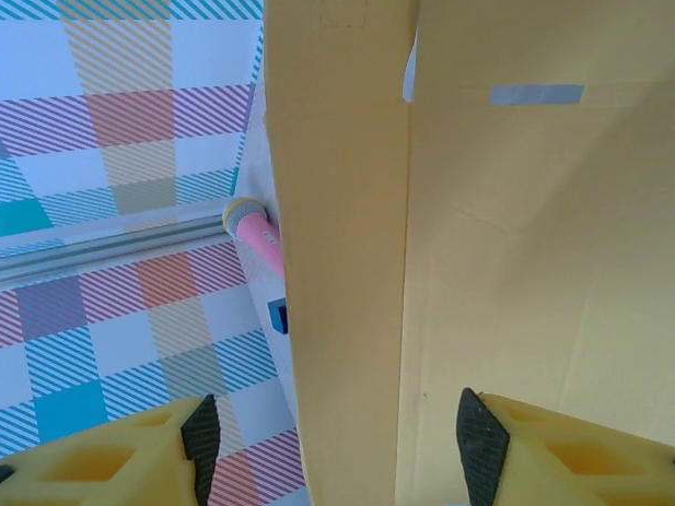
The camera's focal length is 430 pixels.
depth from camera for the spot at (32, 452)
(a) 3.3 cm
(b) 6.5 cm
b

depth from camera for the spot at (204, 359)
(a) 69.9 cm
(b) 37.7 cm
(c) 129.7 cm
a

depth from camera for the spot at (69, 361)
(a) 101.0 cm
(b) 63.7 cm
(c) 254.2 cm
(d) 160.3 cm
b

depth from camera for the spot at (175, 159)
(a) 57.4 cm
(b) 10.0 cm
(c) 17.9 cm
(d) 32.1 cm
a

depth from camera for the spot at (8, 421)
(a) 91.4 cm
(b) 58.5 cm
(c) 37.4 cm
b

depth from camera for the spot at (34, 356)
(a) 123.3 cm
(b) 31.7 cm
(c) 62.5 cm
c

